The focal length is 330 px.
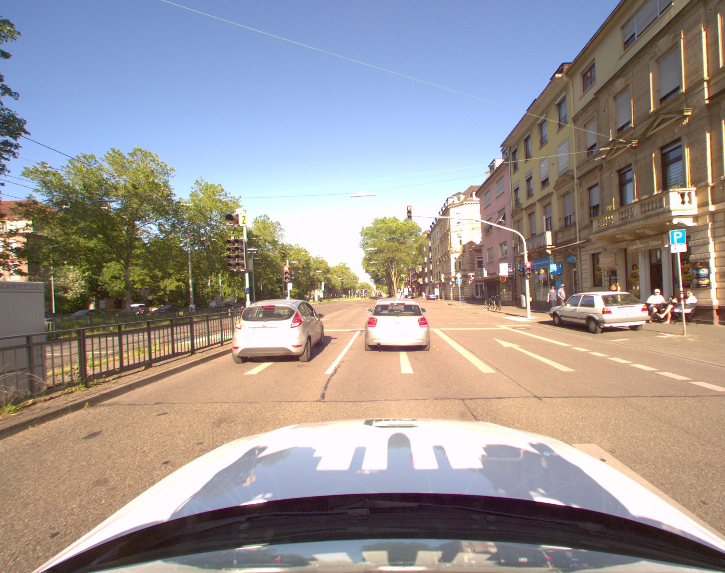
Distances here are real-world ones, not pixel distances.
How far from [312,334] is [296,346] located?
1.13 metres

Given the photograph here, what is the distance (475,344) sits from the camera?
9.44 m

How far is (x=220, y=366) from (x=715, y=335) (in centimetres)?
1349

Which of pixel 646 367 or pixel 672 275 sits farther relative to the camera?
pixel 672 275

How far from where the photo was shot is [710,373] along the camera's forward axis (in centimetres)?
548

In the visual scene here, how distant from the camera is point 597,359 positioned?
22.8ft

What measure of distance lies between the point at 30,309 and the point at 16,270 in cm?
2558

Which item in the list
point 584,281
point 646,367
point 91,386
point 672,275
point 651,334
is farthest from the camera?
point 584,281

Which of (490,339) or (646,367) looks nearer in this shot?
(646,367)

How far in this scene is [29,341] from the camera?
16.4ft

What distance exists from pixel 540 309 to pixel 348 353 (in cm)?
1941

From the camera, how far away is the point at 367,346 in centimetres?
879

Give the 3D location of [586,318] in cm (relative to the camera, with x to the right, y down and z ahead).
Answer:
(821, 118, 1127)

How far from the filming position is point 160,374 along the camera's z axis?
635 cm

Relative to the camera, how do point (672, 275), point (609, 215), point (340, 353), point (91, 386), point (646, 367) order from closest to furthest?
point (91, 386)
point (646, 367)
point (340, 353)
point (672, 275)
point (609, 215)

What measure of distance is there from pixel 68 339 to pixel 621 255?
19.7 meters

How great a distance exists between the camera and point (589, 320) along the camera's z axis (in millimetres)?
11163

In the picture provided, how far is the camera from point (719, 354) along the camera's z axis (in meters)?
6.85

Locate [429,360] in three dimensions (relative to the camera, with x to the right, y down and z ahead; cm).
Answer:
(158, 171, 742)

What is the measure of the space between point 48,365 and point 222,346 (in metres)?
4.43

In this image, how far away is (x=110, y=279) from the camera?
53365 mm

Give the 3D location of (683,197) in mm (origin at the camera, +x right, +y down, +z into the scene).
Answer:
(11998, -3264, 11330)

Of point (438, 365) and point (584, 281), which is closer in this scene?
point (438, 365)
